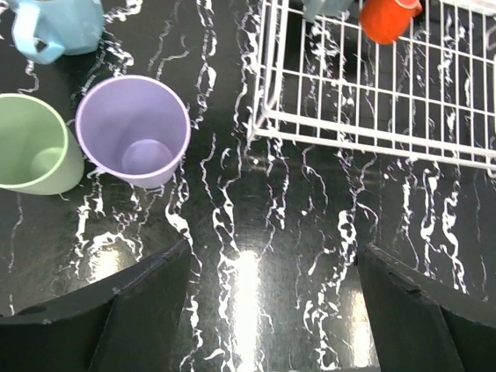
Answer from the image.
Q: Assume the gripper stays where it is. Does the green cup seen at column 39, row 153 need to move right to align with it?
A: Yes.
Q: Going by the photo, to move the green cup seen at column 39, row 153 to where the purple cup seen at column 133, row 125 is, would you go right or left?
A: Right.
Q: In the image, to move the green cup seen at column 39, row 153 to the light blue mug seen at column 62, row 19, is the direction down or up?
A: Up.
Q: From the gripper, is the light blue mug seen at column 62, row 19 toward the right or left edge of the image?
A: Left.
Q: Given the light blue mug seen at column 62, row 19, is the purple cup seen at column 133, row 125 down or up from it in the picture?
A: Down.
